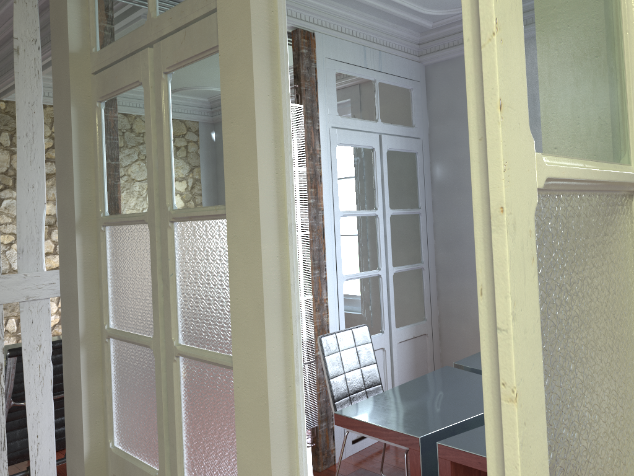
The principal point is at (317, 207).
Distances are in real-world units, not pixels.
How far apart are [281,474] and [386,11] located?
3219mm

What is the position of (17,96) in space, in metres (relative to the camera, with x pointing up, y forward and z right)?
(0.48, 2.37, -1.29)

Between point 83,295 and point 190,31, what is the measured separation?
1100 mm

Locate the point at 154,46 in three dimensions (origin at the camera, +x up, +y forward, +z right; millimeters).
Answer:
(533, 1814, -538)

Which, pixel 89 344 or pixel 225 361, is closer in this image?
pixel 225 361

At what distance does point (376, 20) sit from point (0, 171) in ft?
11.6

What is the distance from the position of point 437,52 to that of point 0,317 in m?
3.47

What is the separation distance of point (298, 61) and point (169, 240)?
2013 millimetres

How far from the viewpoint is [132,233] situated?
1972 mm

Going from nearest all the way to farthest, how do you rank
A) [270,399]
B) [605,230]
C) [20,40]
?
1. [605,230]
2. [270,399]
3. [20,40]

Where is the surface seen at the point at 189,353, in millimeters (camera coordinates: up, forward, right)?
(-452, 1697, -396)

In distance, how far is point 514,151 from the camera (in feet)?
1.56

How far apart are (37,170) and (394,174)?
250 centimetres

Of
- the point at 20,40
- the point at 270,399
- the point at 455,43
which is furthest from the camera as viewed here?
the point at 455,43

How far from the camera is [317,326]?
11.3 feet

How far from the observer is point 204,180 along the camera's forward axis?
165 centimetres

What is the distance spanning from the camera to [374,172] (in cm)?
397

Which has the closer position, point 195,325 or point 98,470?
point 195,325

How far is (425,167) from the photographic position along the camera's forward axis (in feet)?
14.5

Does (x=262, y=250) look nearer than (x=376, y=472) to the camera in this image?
Yes

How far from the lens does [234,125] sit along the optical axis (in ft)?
4.53

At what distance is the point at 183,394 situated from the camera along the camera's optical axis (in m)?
1.75

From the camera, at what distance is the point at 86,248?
2.12 m
